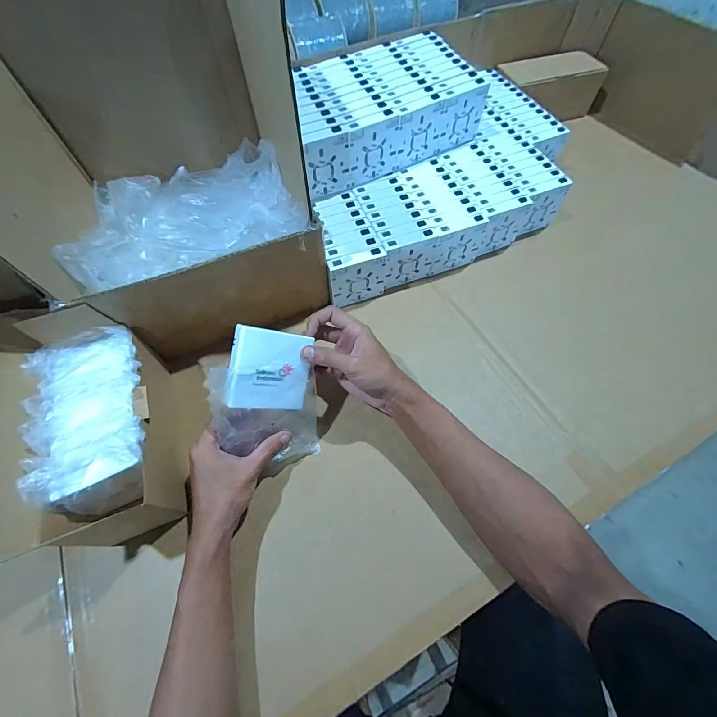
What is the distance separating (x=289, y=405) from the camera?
38.6 cm

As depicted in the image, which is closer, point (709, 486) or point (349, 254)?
point (349, 254)

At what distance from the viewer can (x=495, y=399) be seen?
474mm

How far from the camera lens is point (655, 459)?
0.429 metres

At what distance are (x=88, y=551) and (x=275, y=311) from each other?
1.191 ft

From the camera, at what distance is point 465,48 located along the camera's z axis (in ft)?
2.184

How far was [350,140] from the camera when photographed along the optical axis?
1.578ft

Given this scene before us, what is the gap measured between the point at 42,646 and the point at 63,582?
5.4 centimetres

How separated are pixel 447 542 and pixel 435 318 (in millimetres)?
308

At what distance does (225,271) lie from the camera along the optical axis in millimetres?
408

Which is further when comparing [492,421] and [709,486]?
[709,486]

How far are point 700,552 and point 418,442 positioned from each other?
45.97 inches

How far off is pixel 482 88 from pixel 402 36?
0.656ft

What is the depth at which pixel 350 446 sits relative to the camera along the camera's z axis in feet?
1.431

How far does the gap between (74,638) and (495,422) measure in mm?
526

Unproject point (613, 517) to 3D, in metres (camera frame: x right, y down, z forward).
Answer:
(0.783, 0.489, 1.039)

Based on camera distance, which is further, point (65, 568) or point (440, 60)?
point (440, 60)

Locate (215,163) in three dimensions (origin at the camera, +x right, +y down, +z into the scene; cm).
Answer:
(-24.3, -33.1, 57.4)

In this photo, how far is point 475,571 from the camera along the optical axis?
1.206 ft

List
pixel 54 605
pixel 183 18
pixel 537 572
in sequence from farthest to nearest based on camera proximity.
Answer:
pixel 183 18
pixel 54 605
pixel 537 572

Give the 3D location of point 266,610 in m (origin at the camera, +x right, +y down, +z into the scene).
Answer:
(-0.096, 0.264, 0.355)

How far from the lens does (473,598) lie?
1.165 ft

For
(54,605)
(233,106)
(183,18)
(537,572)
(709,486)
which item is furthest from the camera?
(709,486)
